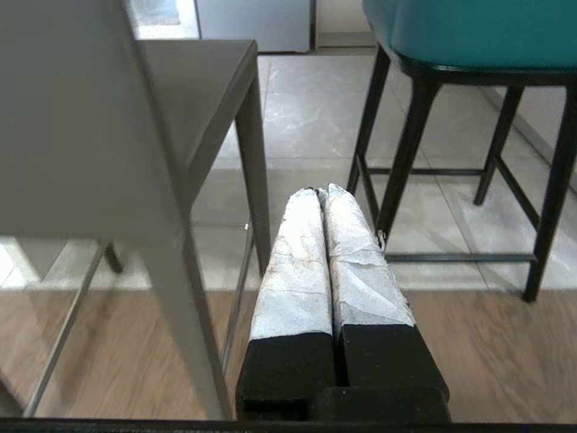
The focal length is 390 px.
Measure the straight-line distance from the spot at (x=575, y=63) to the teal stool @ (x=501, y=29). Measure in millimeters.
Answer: 136 millimeters
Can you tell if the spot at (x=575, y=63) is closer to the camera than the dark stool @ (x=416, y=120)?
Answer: yes
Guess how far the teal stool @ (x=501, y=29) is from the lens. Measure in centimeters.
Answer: 53.3 centimeters
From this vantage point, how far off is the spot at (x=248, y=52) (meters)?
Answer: 0.567 meters
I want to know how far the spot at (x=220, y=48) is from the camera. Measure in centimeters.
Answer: 57.1 centimeters
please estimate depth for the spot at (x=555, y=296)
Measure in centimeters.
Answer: 94.4 centimeters
